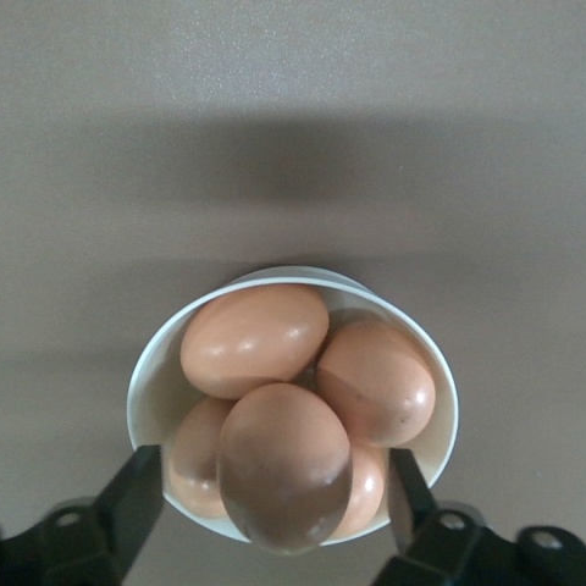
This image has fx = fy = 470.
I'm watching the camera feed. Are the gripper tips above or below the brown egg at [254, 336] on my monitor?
The gripper tips appear below the brown egg at [254, 336] in the image.

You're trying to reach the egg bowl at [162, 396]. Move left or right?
To line up with the egg bowl, the gripper must shift left.

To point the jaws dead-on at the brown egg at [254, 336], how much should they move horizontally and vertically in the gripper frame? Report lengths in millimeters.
To aim the arm at the brown egg at [254, 336], jog it 9 millimetres left and 45 millimetres up.

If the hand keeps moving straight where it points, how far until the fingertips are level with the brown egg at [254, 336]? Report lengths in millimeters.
The gripper's remaining advance to be level with the brown egg at [254, 336] is 6 millimetres.

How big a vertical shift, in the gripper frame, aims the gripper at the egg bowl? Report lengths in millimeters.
In the end effector frame, the vertical misalignment between the approach axis and the egg bowl is 17 millimetres up.

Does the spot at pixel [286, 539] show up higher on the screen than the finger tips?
No.

